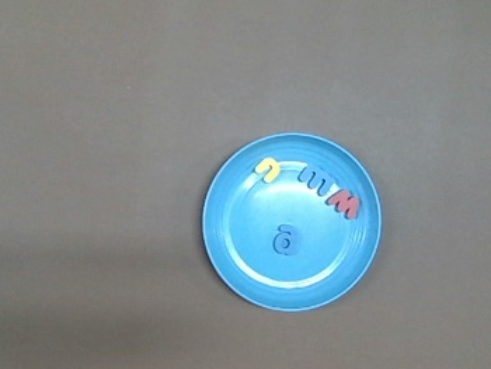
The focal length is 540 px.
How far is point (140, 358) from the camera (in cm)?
64.0
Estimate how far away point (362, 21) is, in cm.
60.4
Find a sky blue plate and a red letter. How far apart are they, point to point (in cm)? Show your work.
Sky blue plate: at (291, 213), depth ≈ 62.1 cm
Red letter: at (347, 204), depth ≈ 61.5 cm
Gap across the image ≈ 6.4 cm
Depth gap = 62.1 − 61.5 = 0.6 cm
Total distance = √(gap across the image² + depth gap²) = √(6.4² + 0.6²) = 6.4 cm
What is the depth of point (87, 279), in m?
0.631
